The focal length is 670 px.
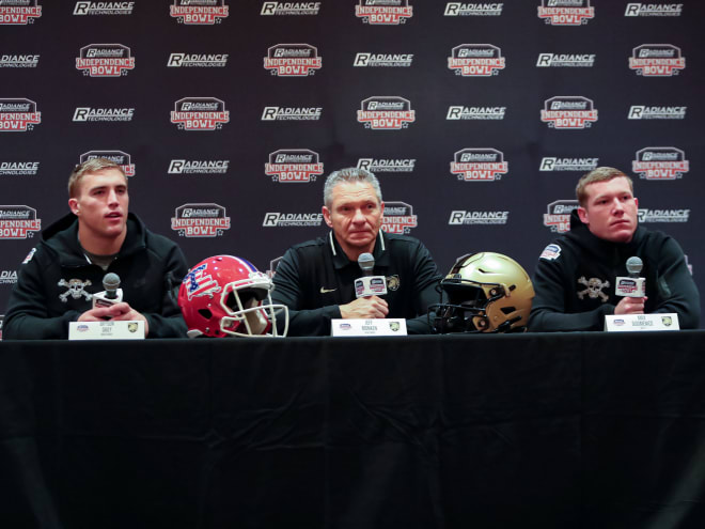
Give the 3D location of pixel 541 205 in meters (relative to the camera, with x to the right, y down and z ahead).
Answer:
(1.45, -0.45, 5.12)

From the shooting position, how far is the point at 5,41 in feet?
16.4

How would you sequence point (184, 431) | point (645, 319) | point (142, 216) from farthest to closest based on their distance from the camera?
point (142, 216) → point (645, 319) → point (184, 431)

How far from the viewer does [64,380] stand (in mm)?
1869

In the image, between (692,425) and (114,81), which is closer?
(692,425)

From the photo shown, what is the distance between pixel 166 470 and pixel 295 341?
19.5 inches

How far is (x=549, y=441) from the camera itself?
188cm

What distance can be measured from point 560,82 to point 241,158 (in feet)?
8.24

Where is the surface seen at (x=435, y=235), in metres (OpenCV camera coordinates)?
(0.63, -0.22, 5.11)

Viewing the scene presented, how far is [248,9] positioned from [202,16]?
1.16 ft

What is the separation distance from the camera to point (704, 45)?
5.20 meters

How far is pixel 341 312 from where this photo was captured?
279 cm

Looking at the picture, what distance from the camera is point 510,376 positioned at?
1902mm

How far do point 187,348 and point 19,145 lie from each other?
3869 millimetres

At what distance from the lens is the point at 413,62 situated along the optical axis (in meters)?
5.16

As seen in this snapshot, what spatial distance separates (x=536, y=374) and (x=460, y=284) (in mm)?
819

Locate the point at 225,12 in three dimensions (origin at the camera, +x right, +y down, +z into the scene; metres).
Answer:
(-0.97, -1.93, 5.11)

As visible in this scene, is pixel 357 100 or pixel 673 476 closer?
pixel 673 476

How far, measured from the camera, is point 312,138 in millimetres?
5102

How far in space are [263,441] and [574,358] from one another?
0.91 m

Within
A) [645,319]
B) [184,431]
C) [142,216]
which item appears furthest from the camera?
[142,216]

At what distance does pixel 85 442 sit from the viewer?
1849 millimetres

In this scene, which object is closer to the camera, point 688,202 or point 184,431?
point 184,431
